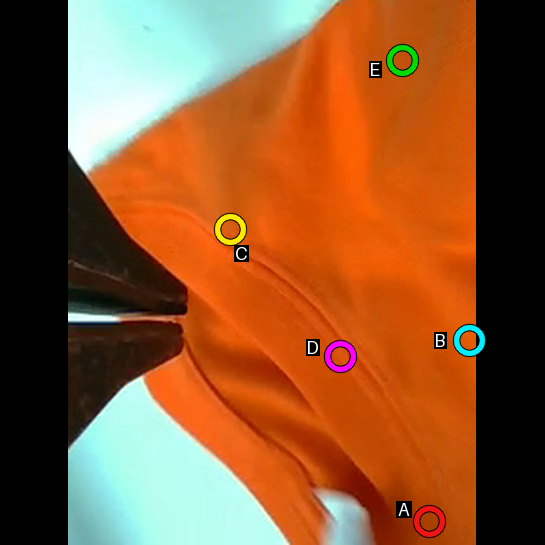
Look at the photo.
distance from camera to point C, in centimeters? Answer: 22.7cm, roughly.
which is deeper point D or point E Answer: That would be point D.
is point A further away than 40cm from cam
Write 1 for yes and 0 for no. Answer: 0
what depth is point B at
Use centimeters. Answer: Depth: 19.3cm.
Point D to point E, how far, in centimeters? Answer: Somewhere around 9.5cm.
